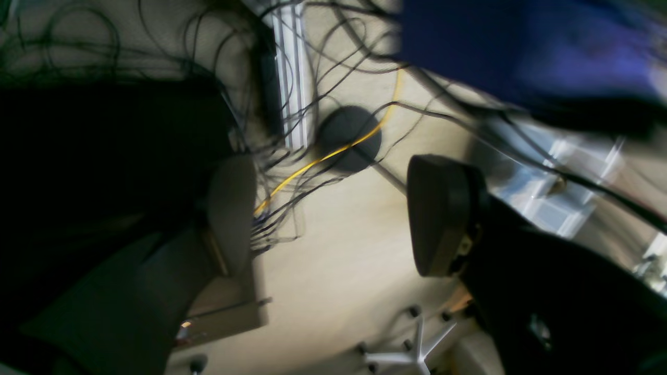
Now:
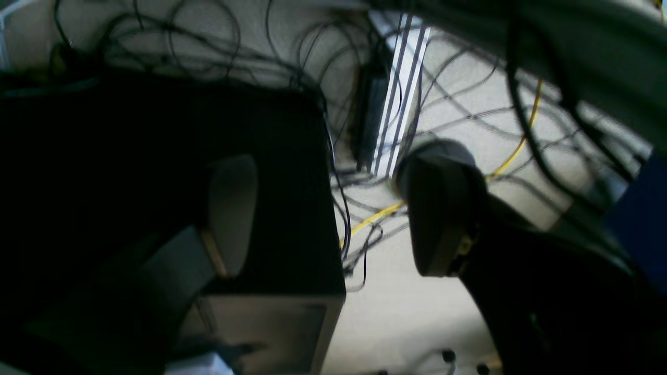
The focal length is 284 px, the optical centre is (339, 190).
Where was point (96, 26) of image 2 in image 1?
out of view
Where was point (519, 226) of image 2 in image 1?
on the gripper
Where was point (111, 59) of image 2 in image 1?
out of view
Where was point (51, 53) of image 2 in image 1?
out of view
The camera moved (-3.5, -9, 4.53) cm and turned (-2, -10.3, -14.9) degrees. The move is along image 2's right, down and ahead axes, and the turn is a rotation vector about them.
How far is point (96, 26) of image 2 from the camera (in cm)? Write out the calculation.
Same point in image 1: out of view, so can't triangulate
Depth by eye ≈ 39.2 cm
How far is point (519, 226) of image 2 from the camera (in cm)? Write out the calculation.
Same point in image 1: it moves with the camera, so can't triangulate
Depth by eye ≈ 6.5 cm
